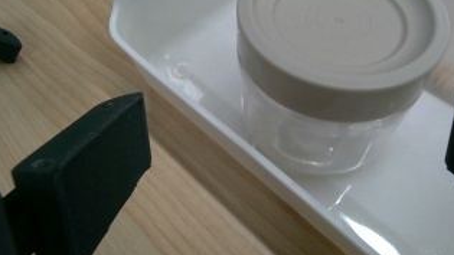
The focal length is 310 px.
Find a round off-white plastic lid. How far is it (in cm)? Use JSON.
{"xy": [345, 28], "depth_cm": 12.0}
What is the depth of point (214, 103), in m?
0.198
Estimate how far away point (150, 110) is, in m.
0.197
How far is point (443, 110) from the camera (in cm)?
19.5
